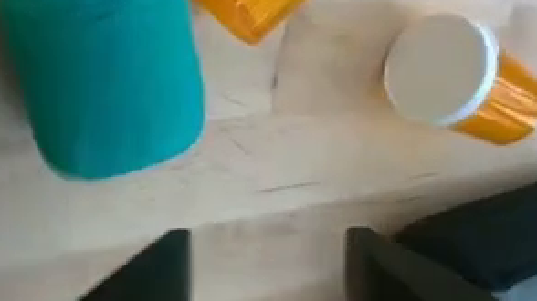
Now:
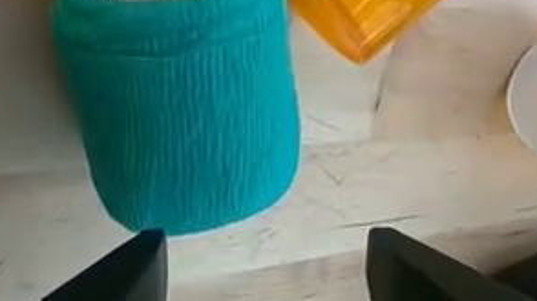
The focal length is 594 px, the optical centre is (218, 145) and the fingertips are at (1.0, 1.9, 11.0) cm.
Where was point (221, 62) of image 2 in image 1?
[135, 27]
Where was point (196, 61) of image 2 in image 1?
[115, 26]
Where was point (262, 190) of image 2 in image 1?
[173, 138]
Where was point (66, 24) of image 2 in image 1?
[10, 3]
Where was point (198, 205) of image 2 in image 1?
[120, 152]
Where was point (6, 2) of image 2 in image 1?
out of view
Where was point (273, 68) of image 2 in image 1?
[176, 33]
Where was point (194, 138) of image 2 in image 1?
[116, 92]
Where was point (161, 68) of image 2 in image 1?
[87, 33]
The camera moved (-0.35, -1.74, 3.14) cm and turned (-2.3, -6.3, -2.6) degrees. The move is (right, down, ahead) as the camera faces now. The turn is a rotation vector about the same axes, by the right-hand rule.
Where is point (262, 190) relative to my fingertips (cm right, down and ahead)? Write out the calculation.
Same point in image 1: (173, 138)
Lens distortion: small
Corrected for the turn = (173, 138) rotated by (2.3, 6.3, 2.6) degrees = (239, 114)
Shift in y = 114 - 190 = -76 px
Pixels from centre = 114 - 145 = -31 px
Depth = (focal length × move down - pixels from centre × move ahead) / shift = (594 × (-1.74) - (-31) × 3.14) / (-76) = (-1033.56 - (-97.34)) / (-76) = -936.22 / (-76) = 12.3 cm
Right of the camera = (x - centre x) × depth / focal length = (262 - 218) × 12.3 / 594 = 0.9 cm
Down from the camera = (y - centre y) × depth / focal length = (190 - 145) × 12.3 / 594 = 0.9 cm
Offset = (right, down, depth) - fingertips = (0.9, 0.9, 12.3) - (1.0, 1.9, 11.0) = (-0.1, -1.0, 1.3) cm
Is that point where the fingertips would close? no
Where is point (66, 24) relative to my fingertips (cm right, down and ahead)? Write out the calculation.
Same point in image 1: (10, 3)
Lens distortion: small
Corrected for the turn = (10, 3) rotated by (2.3, 6.3, 2.6) degrees = (86, -25)
Shift in y = -25 - 24 = -49 px
Pixels from centre = -25 - 145 = -170 px
Depth = (focal length × move down - pixels from centre × move ahead) / shift = (594 × (-1.74) - (-170) × 3.14) / (-49) = (-1033.56 - (-533.8)) / (-49) = -499.76 / (-49) = 10.2 cm
Right of the camera = (x - centre x) × depth / focal length = (66 - 218) × 10.2 / 594 = -2.6 cm
Down from the camera = (y - centre y) × depth / focal length = (24 - 145) × 10.2 / 594 = -2.1 cm
Offset = (right, down, depth) - fingertips = (-2.6, -2.1, 10.2) - (1.0, 1.9, 11.0) = (-3.6, -4.0, -0.8) cm
Is that point where the fingertips would close? no
